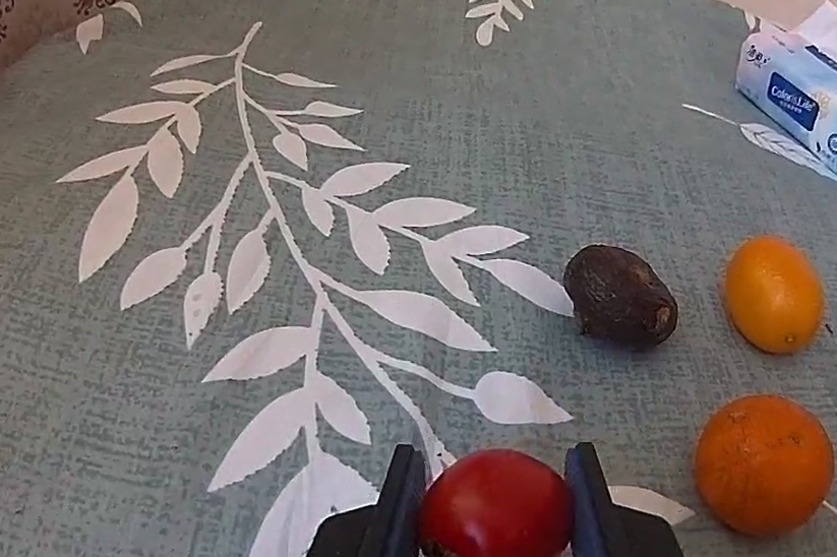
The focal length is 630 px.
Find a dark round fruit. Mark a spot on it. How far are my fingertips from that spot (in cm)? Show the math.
Where the fingertips would meet: at (492, 466), depth ≈ 13.1 cm
Dark round fruit: at (615, 295), depth ≈ 18.8 cm
Forward = object depth − fingertip depth = 18.8 − 13.1 = 5.7 cm
Right of the fingertips ≈ 3.7 cm
Down from the fingertips ≈ -3.7 cm
Distance = √(forward² + right² + down²) = √(5.7² + 3.7² + (-3.7)²) = 7.7 cm
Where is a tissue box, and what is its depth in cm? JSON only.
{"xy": [802, 88], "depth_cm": 34.6}
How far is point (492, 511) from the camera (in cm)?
10.6
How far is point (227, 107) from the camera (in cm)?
25.9
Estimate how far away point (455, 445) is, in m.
0.167
